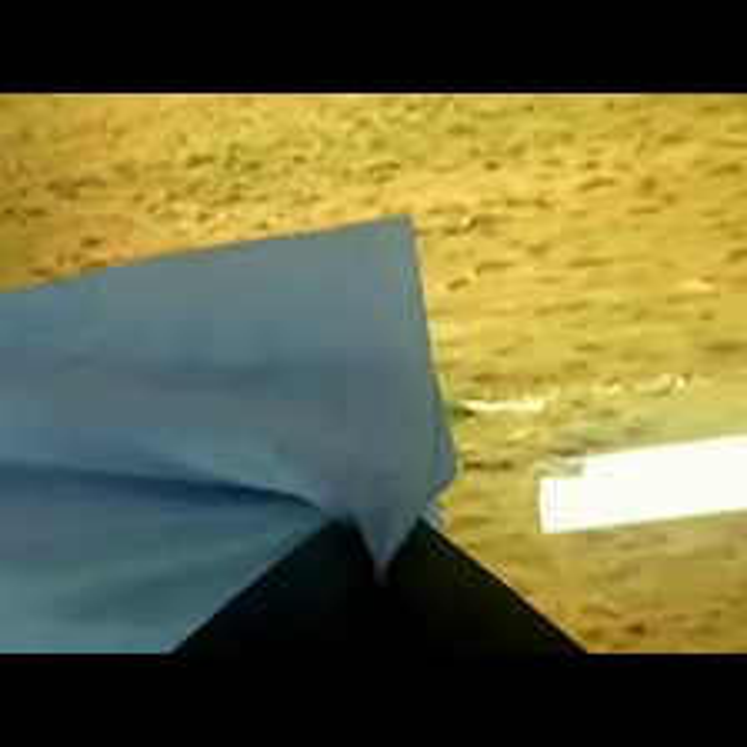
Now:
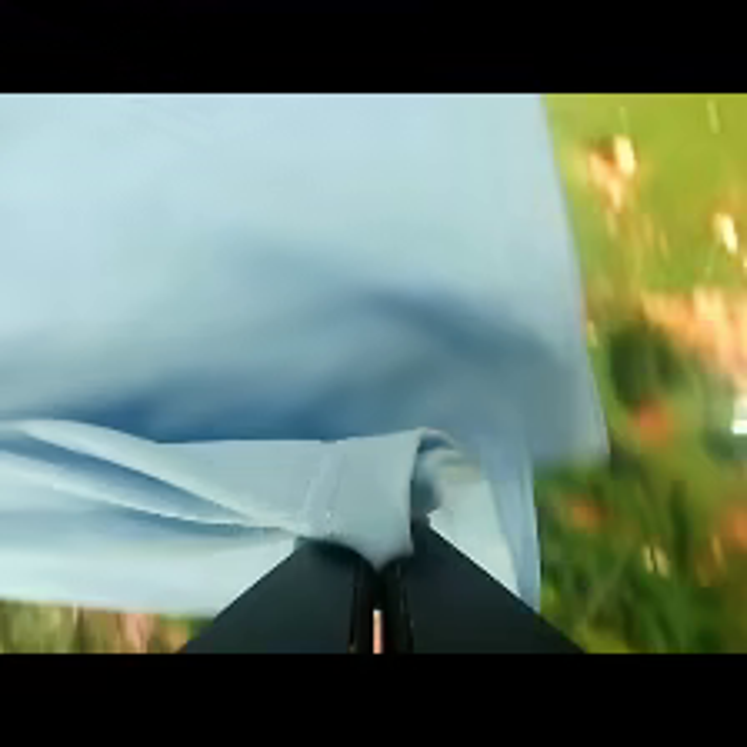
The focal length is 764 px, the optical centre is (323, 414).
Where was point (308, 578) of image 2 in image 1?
on the gripper
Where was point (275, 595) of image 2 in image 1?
on the gripper
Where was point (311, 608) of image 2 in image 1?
on the gripper
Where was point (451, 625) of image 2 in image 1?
on the gripper
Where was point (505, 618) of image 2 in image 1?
on the gripper
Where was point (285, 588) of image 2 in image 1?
on the gripper
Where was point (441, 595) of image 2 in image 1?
on the gripper
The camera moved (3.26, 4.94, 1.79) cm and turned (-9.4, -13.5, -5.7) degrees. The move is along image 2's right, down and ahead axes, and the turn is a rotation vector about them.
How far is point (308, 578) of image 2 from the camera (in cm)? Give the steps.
Match in image 1: it moves with the camera, so can't triangulate
Depth ≈ 12.2 cm
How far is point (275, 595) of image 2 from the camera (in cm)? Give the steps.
Match in image 1: it moves with the camera, so can't triangulate
Depth ≈ 11.6 cm
